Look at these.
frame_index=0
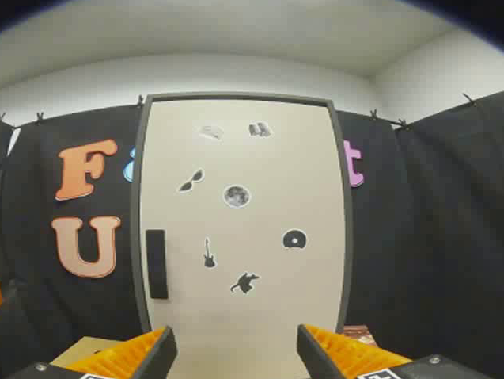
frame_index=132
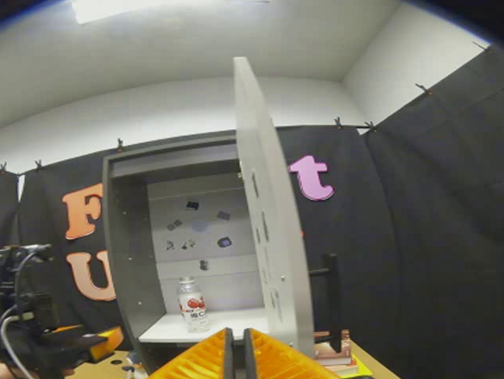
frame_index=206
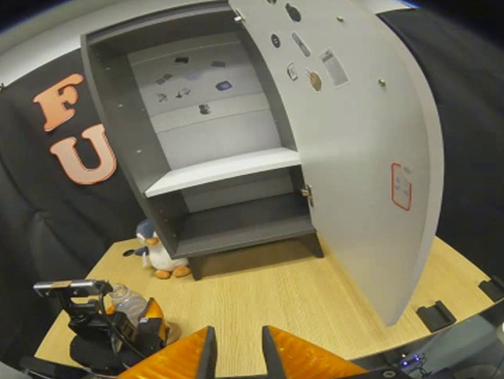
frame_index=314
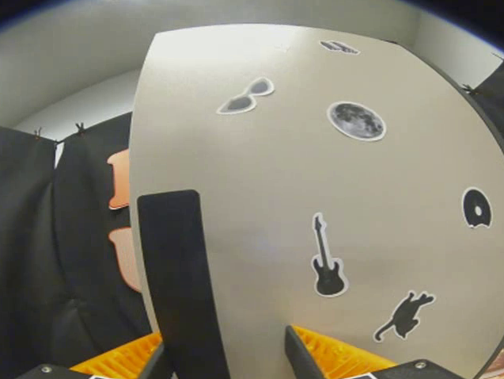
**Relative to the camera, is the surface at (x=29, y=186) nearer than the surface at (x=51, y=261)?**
No

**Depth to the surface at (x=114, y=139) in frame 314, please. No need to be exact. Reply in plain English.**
The depth is 103 cm.

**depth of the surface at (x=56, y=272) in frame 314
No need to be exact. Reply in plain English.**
Depth: 73 cm.

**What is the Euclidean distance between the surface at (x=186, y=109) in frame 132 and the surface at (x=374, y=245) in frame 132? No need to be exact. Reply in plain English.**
They're about 158 cm apart.

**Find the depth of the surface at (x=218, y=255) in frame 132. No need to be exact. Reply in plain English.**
95 cm, roughly.

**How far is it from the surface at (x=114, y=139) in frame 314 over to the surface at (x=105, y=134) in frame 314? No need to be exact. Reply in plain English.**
I'd say 7 cm.

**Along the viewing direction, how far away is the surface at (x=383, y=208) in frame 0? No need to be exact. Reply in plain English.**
Its depth is about 109 cm.

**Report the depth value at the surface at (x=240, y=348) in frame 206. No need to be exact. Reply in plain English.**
I'd say 40 cm.

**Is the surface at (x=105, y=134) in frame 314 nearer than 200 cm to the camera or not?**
Yes

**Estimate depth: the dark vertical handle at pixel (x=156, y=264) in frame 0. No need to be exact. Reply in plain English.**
Estimated at 37 cm.

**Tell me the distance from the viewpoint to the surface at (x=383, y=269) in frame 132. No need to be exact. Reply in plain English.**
That's 107 cm.

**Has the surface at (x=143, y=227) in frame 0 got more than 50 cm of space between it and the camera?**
No

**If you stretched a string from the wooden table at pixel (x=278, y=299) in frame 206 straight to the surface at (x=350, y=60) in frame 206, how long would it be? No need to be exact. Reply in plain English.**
I'd say 55 cm.

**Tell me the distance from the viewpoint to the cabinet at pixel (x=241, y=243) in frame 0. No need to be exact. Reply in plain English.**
41 cm from the camera.

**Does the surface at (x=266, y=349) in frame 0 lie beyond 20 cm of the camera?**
Yes

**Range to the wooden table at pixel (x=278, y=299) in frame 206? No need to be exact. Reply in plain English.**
About 54 cm.

